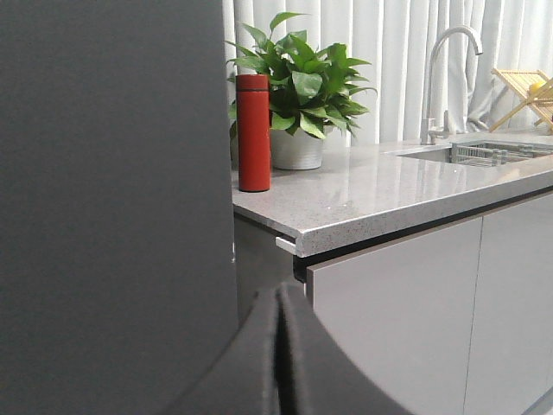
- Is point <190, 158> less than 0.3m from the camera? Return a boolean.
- False
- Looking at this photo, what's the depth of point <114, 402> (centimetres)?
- 46.6cm.
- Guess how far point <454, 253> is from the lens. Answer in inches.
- 36.5in.
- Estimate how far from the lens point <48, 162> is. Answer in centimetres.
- 39.6cm.
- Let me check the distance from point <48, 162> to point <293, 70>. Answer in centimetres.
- 77.9cm.
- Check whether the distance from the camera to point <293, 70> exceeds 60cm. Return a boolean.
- True
